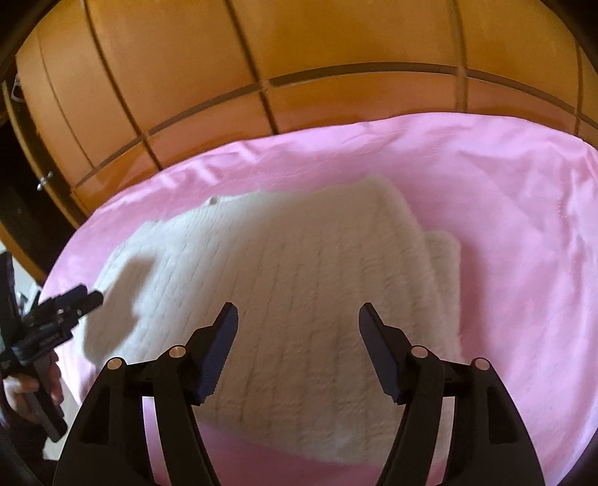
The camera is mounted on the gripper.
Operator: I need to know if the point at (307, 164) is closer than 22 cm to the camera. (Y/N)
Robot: N
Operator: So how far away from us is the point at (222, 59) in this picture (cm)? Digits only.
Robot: 31.4
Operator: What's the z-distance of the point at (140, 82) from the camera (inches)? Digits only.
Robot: 13.6
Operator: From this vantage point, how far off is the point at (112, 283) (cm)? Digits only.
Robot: 27.4
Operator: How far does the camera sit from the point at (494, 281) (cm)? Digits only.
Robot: 16.0
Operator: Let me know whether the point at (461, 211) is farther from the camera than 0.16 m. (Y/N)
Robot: Y
